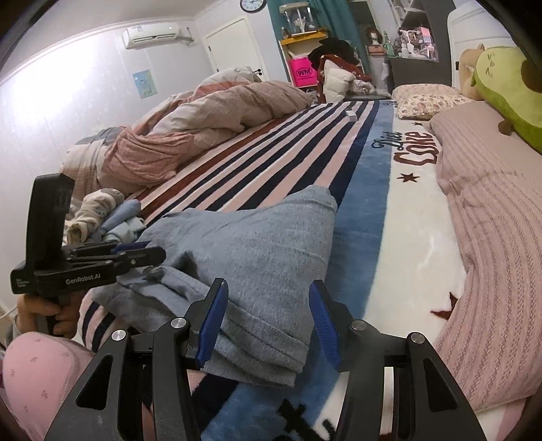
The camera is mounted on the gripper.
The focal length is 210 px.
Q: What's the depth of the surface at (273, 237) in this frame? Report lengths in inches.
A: 6.7 in
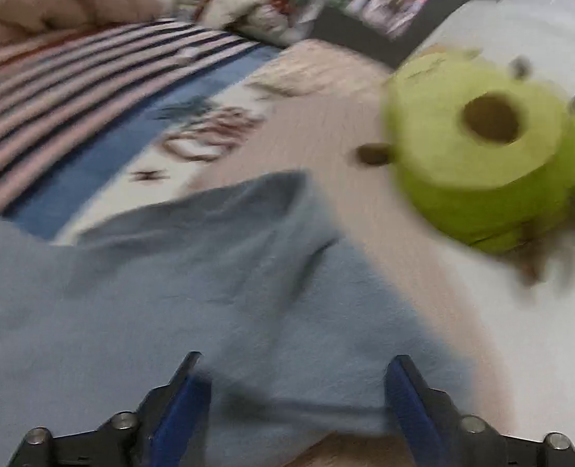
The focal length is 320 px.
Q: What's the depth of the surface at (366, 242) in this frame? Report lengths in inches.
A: 11.2 in
